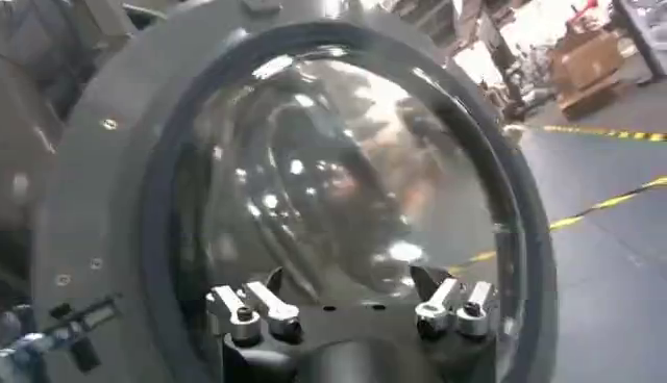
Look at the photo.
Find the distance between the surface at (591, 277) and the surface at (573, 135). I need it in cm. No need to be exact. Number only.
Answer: 252
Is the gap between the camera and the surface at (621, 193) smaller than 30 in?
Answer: No
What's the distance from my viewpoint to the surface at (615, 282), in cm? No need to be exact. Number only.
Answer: 94
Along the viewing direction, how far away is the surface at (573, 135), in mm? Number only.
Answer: 2999
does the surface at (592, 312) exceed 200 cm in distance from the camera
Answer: No
